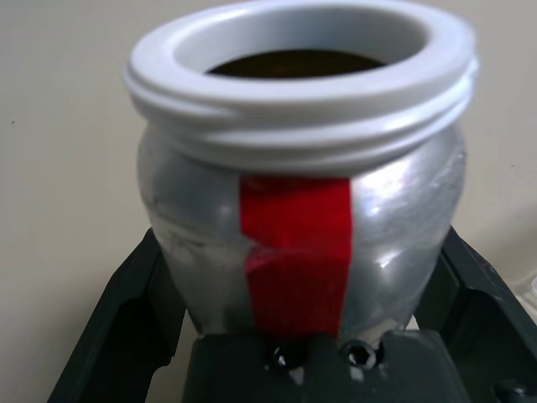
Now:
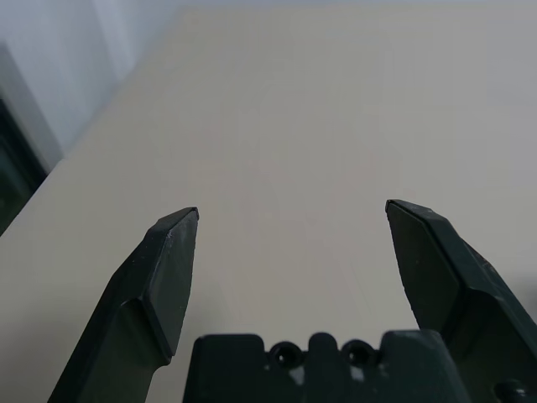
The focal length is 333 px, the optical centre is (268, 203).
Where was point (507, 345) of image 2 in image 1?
on the gripper
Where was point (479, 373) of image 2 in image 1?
on the gripper
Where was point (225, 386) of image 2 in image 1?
on the gripper
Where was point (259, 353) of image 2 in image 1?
on the gripper
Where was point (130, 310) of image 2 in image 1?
on the gripper
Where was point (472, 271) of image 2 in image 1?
on the gripper
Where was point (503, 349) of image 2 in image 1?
on the gripper
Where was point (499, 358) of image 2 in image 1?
on the gripper
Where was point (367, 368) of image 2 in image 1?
on the gripper
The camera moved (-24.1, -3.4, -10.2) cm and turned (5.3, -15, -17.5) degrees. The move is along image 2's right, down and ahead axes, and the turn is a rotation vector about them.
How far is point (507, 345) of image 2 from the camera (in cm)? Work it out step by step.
Same point in image 1: it moves with the camera, so can't triangulate
Depth ≈ 7.0 cm
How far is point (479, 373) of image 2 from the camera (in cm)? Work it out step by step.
Same point in image 1: it moves with the camera, so can't triangulate
Depth ≈ 7.6 cm
